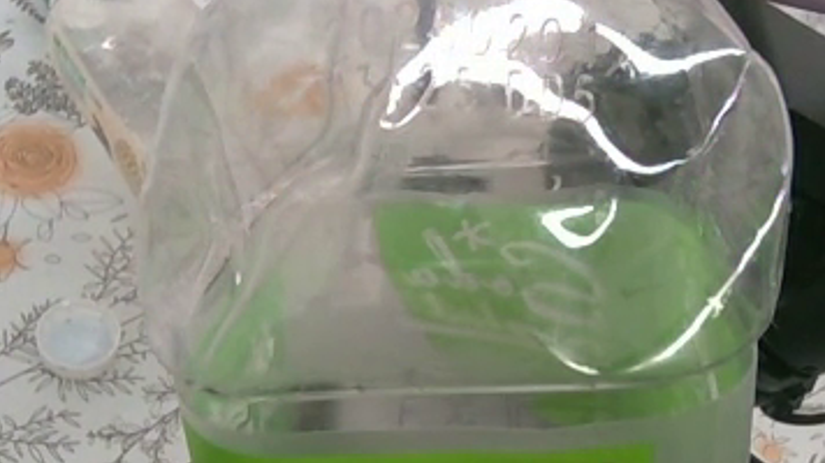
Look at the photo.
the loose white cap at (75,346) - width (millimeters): 31
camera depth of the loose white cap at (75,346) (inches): 13.9
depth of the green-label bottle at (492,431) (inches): 2.8
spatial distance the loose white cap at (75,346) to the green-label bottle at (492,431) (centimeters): 32.5
